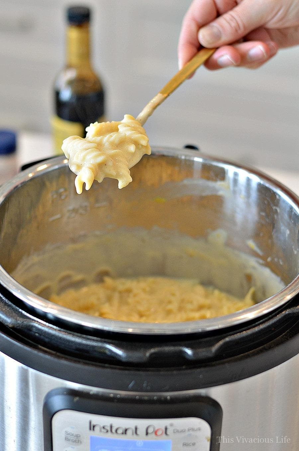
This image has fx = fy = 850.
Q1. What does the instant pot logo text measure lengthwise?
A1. 2 inches

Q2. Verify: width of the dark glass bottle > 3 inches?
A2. no

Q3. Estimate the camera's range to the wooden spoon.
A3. 31 inches

